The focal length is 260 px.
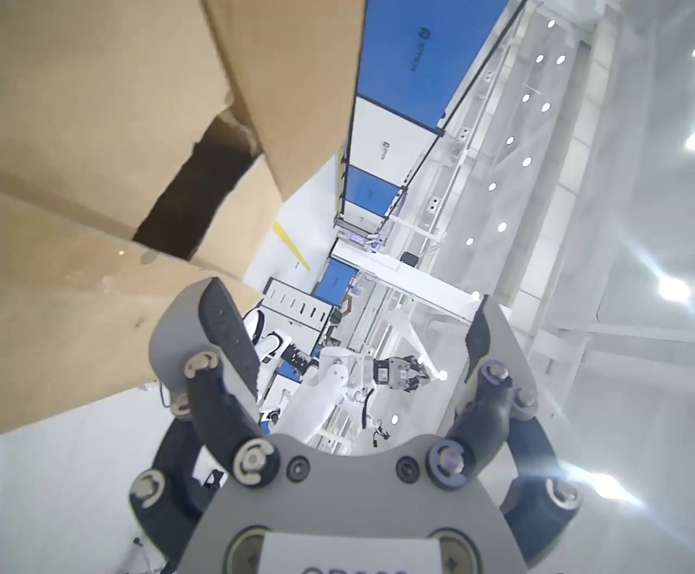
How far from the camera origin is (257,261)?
2.627 metres

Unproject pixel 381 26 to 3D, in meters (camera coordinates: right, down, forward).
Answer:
(0.209, -2.042, 1.917)

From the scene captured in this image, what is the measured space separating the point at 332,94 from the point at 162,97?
17.5cm

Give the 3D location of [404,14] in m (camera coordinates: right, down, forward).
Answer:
(0.360, -1.986, 1.760)

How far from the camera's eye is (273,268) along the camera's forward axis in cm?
331.0

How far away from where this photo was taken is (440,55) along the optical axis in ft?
6.397

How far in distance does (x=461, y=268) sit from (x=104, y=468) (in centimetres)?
833.5

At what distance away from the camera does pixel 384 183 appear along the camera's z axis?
4.140 m

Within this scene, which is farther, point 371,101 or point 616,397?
point 616,397

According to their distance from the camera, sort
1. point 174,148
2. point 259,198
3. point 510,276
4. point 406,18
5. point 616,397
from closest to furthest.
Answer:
point 174,148, point 259,198, point 406,18, point 616,397, point 510,276

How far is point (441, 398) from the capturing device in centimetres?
786.7

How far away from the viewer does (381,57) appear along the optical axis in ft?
7.173

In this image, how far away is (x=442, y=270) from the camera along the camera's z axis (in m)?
8.032

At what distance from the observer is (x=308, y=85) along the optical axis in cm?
21.9

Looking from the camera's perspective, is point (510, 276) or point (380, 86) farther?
point (510, 276)

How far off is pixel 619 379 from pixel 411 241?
6012mm

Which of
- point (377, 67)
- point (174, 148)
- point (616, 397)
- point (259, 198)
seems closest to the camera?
point (174, 148)

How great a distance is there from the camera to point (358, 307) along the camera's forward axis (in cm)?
839.4

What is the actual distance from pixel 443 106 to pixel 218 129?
2.858 m

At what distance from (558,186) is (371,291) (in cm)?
580.1

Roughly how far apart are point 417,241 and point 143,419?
743.8cm

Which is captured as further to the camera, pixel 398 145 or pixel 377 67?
pixel 398 145

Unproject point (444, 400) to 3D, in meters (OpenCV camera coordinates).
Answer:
(2.735, 3.453, 7.839)
